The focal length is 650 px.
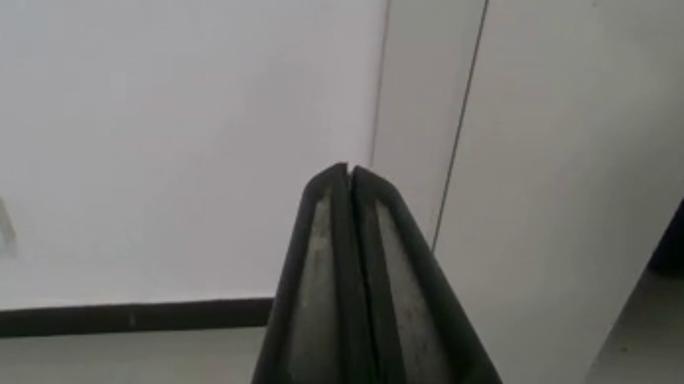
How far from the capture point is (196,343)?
3.889ft

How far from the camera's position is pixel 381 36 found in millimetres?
888

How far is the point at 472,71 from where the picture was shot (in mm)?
573

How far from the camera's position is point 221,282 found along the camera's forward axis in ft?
3.772

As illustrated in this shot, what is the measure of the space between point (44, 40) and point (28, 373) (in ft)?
2.060

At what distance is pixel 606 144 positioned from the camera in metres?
0.656

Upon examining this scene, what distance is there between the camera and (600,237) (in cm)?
75.1

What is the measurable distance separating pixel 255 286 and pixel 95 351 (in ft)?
1.058

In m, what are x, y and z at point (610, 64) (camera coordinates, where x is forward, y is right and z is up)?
(0.593, 0.237, 0.114)

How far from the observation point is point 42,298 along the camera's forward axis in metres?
1.113

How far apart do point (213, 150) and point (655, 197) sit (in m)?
0.593

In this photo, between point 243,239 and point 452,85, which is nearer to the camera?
point 452,85

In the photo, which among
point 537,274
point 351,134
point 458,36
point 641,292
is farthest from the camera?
point 641,292

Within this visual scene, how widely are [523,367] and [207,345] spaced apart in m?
0.576

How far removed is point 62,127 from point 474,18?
0.625 meters

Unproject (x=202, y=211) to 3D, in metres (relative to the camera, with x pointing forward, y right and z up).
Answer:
(1.038, -0.233, -0.032)

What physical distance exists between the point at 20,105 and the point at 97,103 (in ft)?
0.349

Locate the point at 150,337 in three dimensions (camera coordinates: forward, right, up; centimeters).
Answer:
(118.3, -36.5, -27.7)

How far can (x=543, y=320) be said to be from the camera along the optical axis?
0.848 m

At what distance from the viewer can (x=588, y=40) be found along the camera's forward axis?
0.574m

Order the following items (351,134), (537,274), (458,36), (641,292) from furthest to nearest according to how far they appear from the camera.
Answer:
(641,292)
(351,134)
(537,274)
(458,36)

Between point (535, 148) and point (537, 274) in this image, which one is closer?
point (535, 148)
